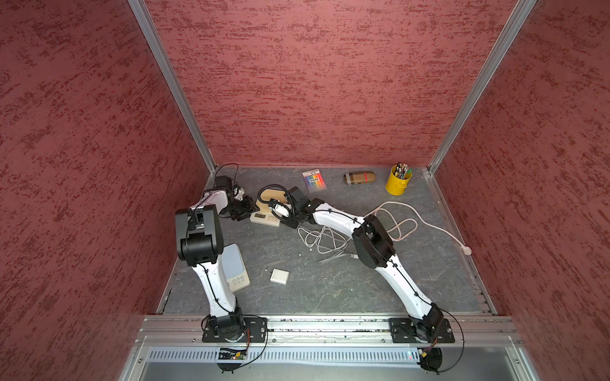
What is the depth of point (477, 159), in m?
0.945
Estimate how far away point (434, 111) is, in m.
1.014
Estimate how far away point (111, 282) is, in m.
0.642
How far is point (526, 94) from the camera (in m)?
0.726
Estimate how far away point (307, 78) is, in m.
0.894
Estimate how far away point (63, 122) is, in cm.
52.0
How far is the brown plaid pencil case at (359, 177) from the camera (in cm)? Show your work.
Physical size ≈ 16.5 cm
Endpoints: (343, 177), (375, 177)
Size in pixels = 375 − 343 = 32 px
Focal length ≈ 230 px
Distance from the camera = focal length × physical size / size in pixels = 230 × 16.5 / 32 = 118.6 cm
